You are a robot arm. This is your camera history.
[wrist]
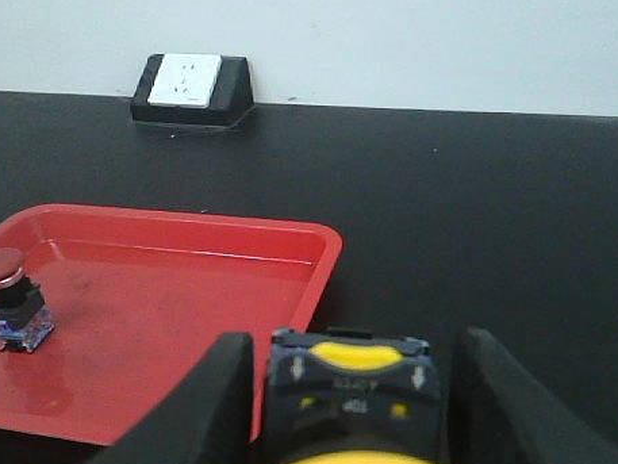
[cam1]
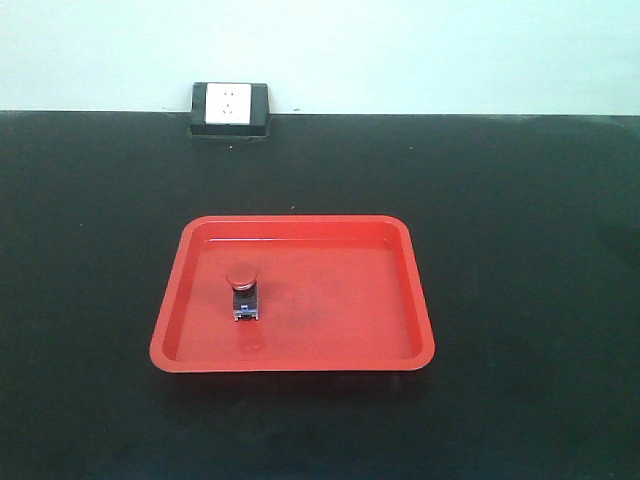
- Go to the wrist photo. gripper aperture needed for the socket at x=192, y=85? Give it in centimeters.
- Probably around 9.0 cm.
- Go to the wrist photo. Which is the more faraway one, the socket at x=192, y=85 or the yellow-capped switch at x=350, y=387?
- Probably the socket.
